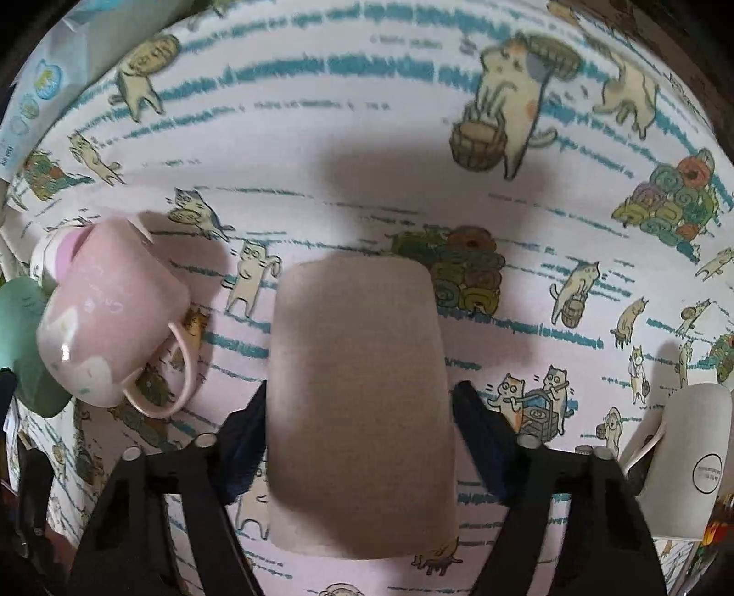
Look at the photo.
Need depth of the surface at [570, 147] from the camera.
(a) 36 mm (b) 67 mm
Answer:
b
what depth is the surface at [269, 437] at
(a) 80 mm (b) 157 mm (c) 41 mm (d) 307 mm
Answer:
a
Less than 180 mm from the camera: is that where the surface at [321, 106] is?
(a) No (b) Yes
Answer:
b
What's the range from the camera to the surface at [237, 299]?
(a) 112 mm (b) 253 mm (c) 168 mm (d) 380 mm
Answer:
c
